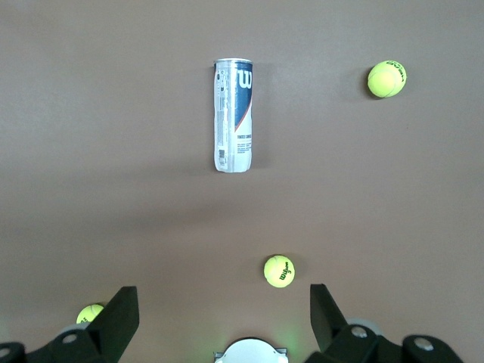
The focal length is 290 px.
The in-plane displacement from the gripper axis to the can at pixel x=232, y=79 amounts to 0.6 centimeters to the left and 20.2 centimeters up.
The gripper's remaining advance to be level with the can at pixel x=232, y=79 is 39.0 centimeters.
